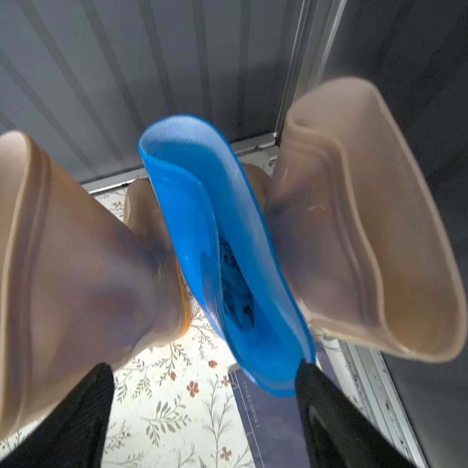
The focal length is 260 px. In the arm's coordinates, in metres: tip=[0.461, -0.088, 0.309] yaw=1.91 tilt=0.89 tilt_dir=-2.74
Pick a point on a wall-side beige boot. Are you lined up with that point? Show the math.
Wall-side beige boot: at (350, 213)
Going straight down, the gripper lands at: (226, 363)
Offset right in the picture ≈ 0.074 m
Offset up in the picture ≈ 0.072 m
Picture right, in the arm's axes = (cos(yaw), sin(yaw)) = (cos(1.91), sin(1.91)) = (-0.333, 0.943)
Picture up, in the arm's axes = (-sin(yaw), cos(yaw)) = (-0.943, -0.333)
Move = offset right * picture right + offset up * picture up = 0.074 * (-0.333, 0.943) + 0.072 * (-0.943, -0.333) = (-0.093, 0.046) m
Target = tip + move = (0.461, -0.088) + (-0.093, 0.046) = (0.368, -0.042) m
Distance to move = sqrt((-0.093)^2 + 0.046^2) = 0.104 m
Lined up (within 0.02 m)? 0.104 >= 0.02, so no
